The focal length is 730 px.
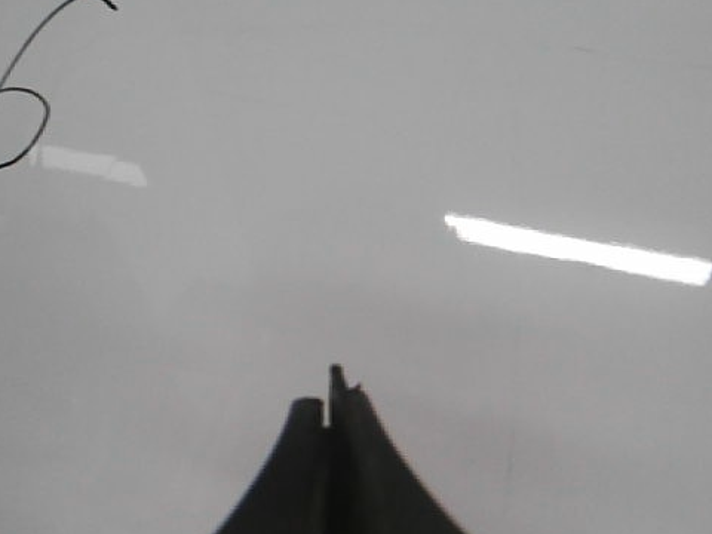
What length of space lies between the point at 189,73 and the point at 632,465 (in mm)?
281

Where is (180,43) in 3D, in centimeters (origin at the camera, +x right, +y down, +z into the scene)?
(-9.2, -11.7, 37.7)

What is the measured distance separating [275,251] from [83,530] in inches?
6.82

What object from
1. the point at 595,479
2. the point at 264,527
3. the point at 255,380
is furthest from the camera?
the point at 255,380

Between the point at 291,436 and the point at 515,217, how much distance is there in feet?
0.851

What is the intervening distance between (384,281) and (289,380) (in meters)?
0.067

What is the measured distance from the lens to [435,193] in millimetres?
348

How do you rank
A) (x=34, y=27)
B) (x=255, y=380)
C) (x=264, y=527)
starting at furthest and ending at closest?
1. (x=34, y=27)
2. (x=255, y=380)
3. (x=264, y=527)

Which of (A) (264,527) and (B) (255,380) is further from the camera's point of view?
(B) (255,380)

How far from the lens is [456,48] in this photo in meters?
0.350

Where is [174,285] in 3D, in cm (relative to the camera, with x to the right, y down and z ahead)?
(-9.3, 0.9, 36.9)

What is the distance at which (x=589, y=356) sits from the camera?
328 millimetres

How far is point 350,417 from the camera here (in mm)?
104

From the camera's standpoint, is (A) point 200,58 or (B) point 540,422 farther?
(A) point 200,58

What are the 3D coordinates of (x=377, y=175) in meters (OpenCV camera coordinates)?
(0.010, -0.044, 0.354)

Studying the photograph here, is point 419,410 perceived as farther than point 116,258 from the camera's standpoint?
No

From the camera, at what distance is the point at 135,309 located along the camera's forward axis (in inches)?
14.63

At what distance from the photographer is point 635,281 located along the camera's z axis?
0.328 metres

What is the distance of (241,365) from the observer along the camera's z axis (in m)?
0.359

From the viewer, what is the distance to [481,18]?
0.348m

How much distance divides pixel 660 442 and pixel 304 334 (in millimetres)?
162

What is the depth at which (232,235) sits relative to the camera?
36.5 cm

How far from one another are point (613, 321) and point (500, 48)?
0.444 ft
